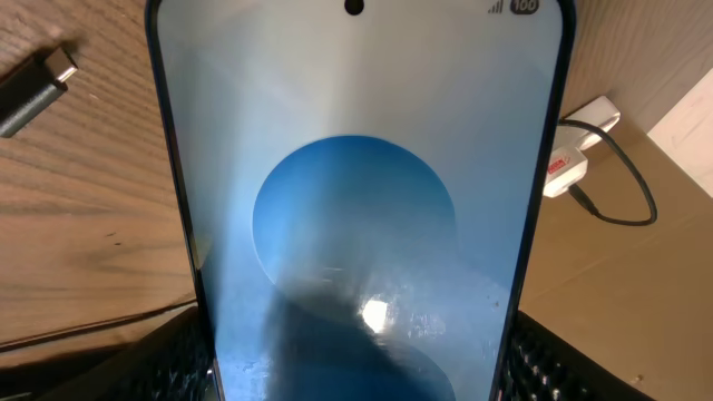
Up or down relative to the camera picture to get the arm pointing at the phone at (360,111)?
up
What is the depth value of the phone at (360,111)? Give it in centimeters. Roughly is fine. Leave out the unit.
7
